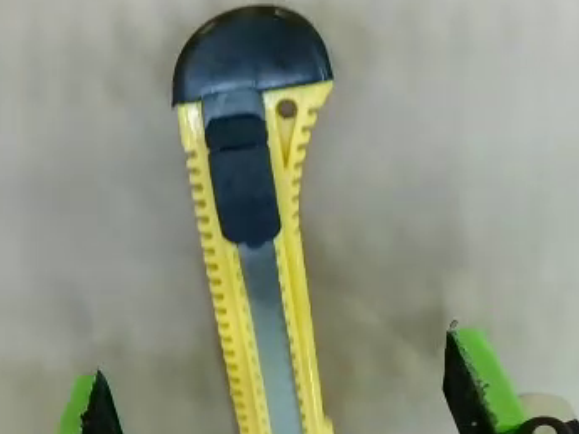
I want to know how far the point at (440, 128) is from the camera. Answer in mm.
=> Its depth is about 156 mm.
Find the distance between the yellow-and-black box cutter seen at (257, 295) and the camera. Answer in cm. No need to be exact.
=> I'd say 15 cm.
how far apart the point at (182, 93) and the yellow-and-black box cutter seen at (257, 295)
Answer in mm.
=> Just about 53 mm.
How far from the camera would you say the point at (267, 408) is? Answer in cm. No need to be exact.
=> Maybe 16 cm.
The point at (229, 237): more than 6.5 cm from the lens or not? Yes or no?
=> yes
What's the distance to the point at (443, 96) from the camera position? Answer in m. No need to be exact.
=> About 0.15 m.
